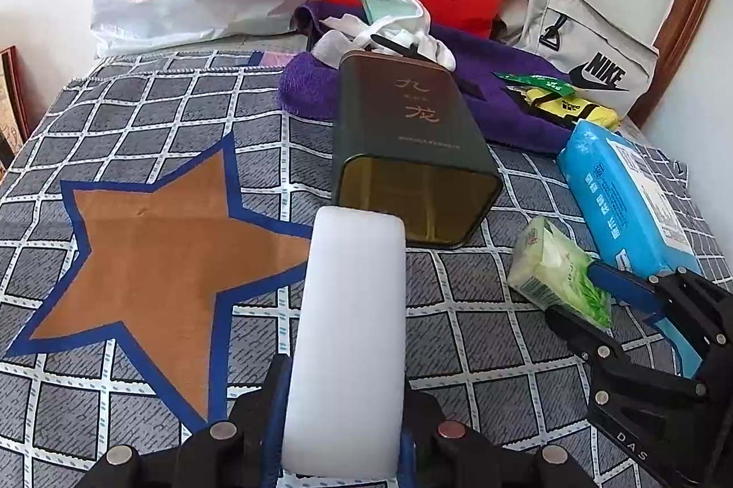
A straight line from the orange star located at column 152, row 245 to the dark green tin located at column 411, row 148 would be 140 mm long.
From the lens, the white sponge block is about 91 mm away.
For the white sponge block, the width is 29 mm.
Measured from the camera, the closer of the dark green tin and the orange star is the dark green tin.
